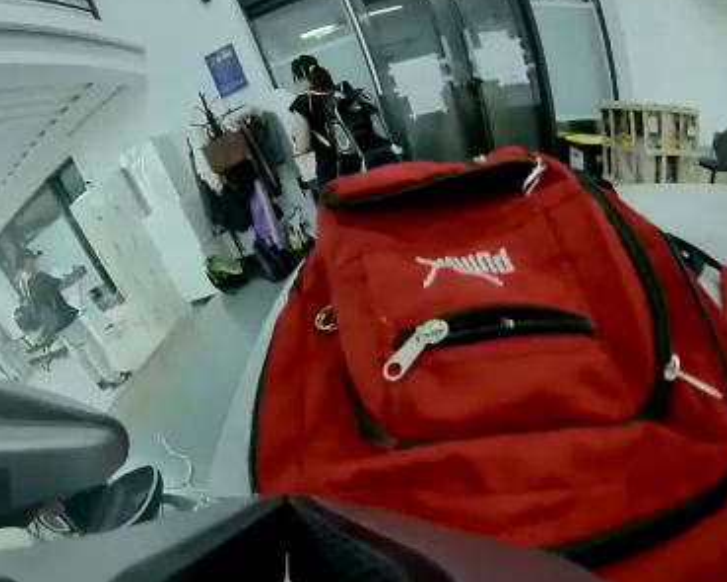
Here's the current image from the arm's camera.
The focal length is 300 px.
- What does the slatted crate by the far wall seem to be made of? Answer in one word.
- Wood
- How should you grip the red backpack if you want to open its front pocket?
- Pinch the zipper pull and slide it gently.
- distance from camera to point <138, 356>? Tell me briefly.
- Around 230 centimeters.
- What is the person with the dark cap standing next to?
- The person is standing next to a rack hung with coats and bags.
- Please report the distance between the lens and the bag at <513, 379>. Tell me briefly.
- Looks like 15 centimeters.
